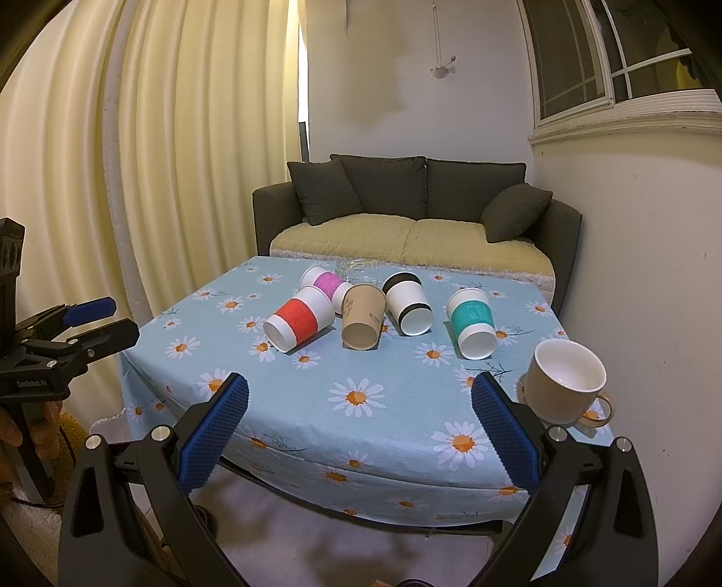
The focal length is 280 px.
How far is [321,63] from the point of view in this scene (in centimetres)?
127.5

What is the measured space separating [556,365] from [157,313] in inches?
46.57

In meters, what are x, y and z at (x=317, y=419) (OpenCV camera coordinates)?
(-0.044, 0.130, 0.281)

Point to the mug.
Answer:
[564,389]

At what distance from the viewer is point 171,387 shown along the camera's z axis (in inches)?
13.12

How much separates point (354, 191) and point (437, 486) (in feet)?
4.538

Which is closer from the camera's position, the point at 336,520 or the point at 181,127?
the point at 336,520

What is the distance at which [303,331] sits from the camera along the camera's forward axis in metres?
0.384

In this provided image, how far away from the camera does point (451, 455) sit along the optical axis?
23.1cm

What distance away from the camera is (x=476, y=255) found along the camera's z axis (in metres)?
0.902

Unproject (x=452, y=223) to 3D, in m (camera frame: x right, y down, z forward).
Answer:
(0.450, -0.360, 1.224)

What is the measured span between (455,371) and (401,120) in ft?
4.949

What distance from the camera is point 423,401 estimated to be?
0.981 feet

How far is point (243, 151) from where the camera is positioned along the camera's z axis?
3.836 feet

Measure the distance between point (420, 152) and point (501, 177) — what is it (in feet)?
1.628

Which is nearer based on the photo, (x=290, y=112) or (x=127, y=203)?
(x=127, y=203)

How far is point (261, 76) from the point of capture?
1.090 m

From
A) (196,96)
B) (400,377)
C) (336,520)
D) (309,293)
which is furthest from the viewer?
(196,96)
